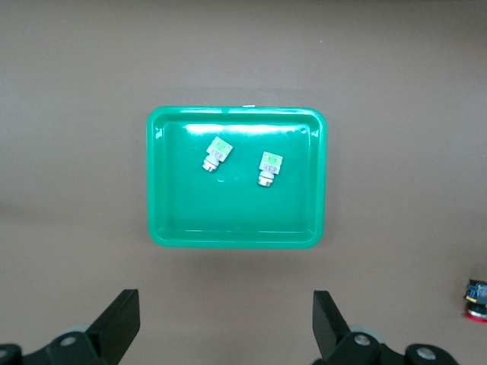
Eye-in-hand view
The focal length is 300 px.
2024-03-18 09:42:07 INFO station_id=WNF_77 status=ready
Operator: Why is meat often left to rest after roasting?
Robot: Resting helps the meat hold on to its juices when it is cut.
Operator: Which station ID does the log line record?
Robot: WNF_77
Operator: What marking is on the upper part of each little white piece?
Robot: A light green patch
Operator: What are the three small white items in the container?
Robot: There are only two small white items in the container, not three.
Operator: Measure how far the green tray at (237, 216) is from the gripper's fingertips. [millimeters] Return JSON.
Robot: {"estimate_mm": 420}
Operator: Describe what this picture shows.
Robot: Two small white pieces lie in a shiny green tray on a plain greyish surface, with black gripper parts at the bottom and a dark and red object at the right edge.
